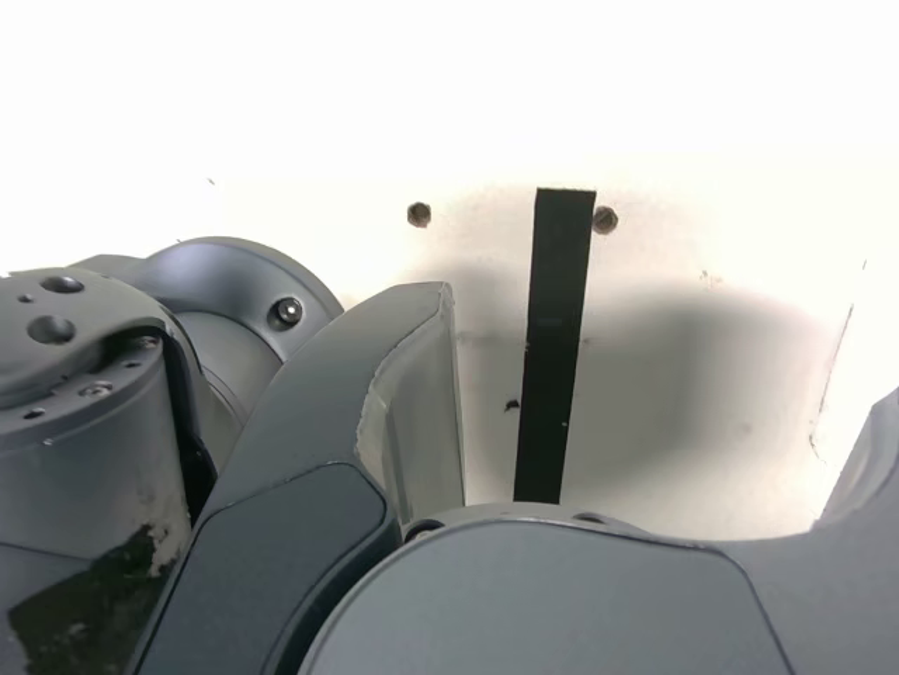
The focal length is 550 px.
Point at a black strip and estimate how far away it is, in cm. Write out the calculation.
Location: (554, 345)
Edges: (525, 343), (577, 347)
Size in pixels = sqrt((577 - 525)^2 + (347 - 343)^2) = 52 px
Actual size ≈ 2.0 cm
Distance = focal length * actual size / size in pixels = 550 * 2.0 / 52 = 21.2 cm
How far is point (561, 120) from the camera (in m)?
0.18
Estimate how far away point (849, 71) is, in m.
0.16
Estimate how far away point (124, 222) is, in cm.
21.2
